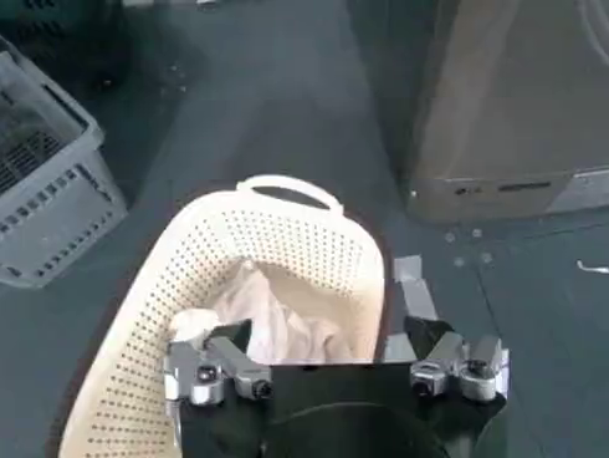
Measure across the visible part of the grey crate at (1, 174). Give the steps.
True span ≈ 35.0 cm
Edges: (21, 54), (21, 286)
Span in the image = 286 - 54 = 232 px
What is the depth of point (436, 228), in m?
0.69
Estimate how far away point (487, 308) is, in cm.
62.8
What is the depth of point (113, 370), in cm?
43.2
